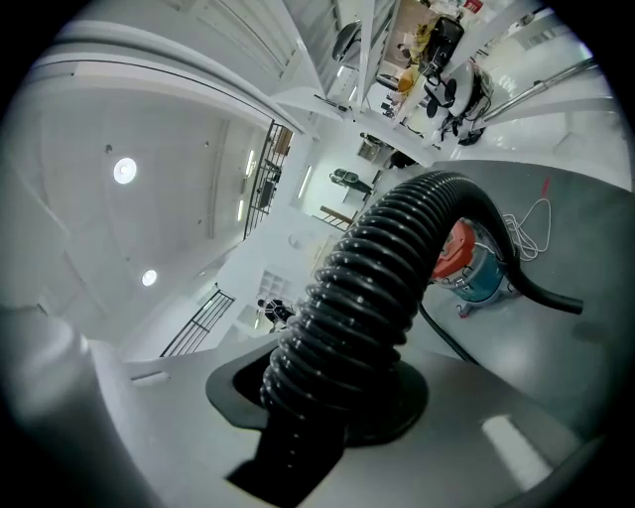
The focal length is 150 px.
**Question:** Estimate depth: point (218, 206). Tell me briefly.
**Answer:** That's 17.8 feet.

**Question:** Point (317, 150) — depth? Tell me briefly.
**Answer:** It's 14.7 feet away.

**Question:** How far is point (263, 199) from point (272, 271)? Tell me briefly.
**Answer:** approx 8.4 feet

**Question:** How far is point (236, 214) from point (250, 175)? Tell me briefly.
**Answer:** I get 5.9 feet.

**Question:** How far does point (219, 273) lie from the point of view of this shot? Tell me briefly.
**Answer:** I'd say 14.8 feet.

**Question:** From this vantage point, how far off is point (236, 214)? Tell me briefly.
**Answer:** The camera is 19.3 feet from point (236, 214).

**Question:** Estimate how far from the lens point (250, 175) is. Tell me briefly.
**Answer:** Somewhere near 16.6 feet.

